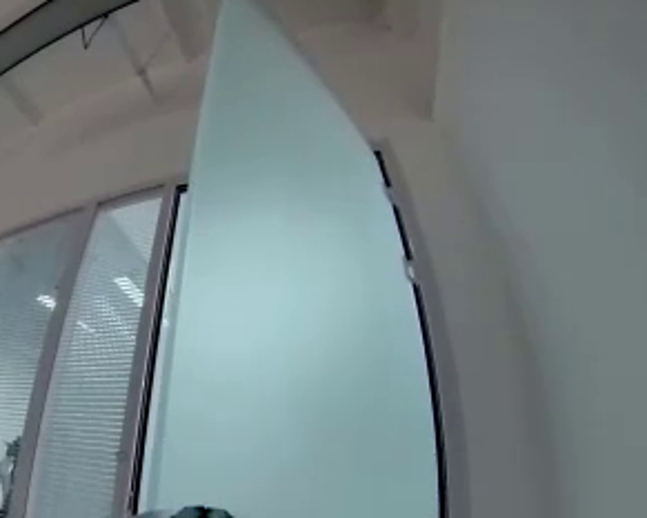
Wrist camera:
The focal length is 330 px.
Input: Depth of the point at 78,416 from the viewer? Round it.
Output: 82 cm
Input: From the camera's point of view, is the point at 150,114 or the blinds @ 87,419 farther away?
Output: the point at 150,114
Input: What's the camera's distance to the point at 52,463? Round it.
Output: 72 cm
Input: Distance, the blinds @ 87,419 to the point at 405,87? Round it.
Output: 199 cm
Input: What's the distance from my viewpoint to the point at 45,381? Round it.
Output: 89 cm
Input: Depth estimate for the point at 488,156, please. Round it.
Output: 109 cm
